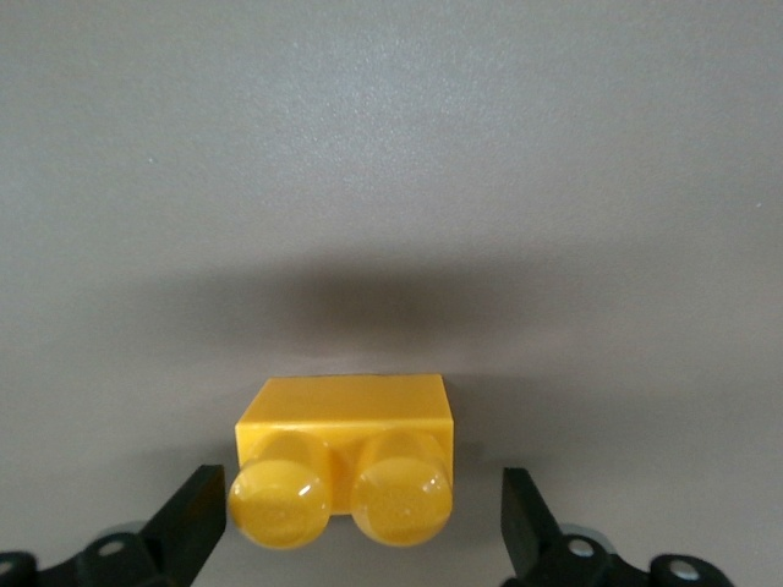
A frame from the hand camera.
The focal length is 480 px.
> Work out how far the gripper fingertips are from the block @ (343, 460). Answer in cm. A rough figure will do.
3
